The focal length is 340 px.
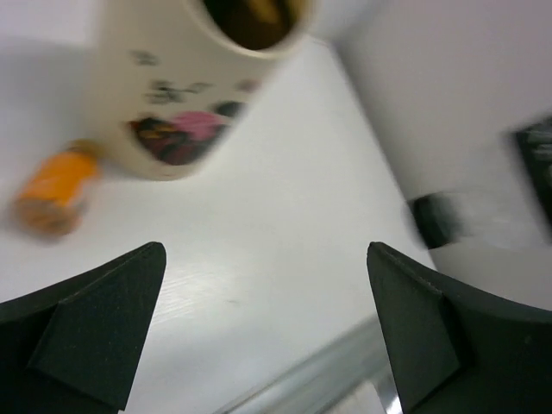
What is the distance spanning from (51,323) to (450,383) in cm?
9.4

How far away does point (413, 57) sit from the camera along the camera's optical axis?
0.826 m

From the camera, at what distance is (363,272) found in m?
0.660

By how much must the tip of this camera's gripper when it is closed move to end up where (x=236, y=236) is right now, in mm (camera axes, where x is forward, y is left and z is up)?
(382, 59, -23)

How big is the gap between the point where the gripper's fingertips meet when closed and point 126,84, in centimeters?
29.9

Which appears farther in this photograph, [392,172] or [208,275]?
[392,172]

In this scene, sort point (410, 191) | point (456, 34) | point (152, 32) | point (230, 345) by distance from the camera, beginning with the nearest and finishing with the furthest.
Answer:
point (152, 32) < point (230, 345) < point (456, 34) < point (410, 191)

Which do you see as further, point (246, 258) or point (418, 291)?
point (246, 258)

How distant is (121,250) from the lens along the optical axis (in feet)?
1.402

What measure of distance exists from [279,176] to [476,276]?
568mm

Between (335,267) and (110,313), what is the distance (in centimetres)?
54.9

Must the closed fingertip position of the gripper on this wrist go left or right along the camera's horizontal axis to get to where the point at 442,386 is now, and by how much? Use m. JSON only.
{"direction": "right", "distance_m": 0.046}

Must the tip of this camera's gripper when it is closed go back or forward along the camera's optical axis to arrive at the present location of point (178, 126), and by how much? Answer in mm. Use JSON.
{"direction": "forward", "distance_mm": 242}

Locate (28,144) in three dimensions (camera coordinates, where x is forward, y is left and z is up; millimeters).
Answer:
(415, 311, 84)

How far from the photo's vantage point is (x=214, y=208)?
0.529 meters

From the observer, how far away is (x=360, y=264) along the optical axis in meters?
0.667

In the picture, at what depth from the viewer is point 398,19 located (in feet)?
2.751

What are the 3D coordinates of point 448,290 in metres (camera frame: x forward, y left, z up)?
(0.089, -0.045, -0.021)

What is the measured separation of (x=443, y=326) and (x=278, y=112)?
0.669 metres

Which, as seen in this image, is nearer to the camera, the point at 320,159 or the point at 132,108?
the point at 132,108

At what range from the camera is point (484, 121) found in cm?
72.5

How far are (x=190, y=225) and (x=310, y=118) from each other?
40.4 cm

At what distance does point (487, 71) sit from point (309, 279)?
1.914 feet

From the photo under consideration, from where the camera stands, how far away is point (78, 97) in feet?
1.556

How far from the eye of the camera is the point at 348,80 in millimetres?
936

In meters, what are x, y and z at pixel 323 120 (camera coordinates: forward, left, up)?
(0.787, -0.106, 0.213)

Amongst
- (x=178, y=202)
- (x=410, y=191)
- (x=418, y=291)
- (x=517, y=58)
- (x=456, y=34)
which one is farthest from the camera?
(x=410, y=191)
